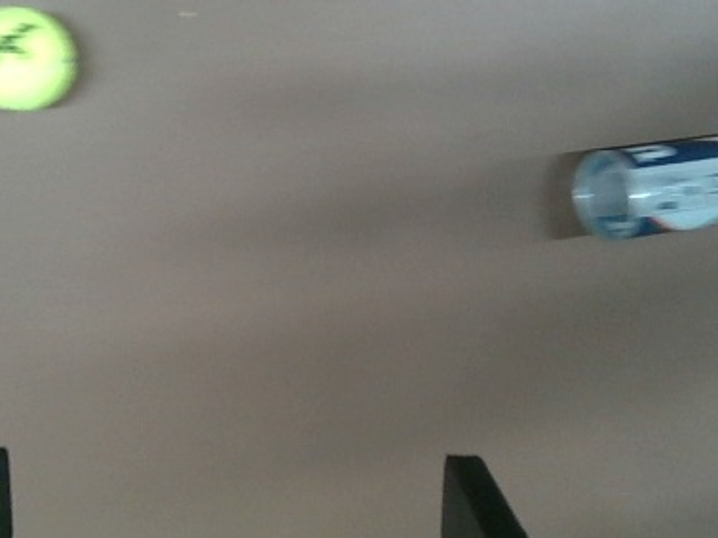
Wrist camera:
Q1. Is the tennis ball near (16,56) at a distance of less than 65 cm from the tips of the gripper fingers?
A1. yes

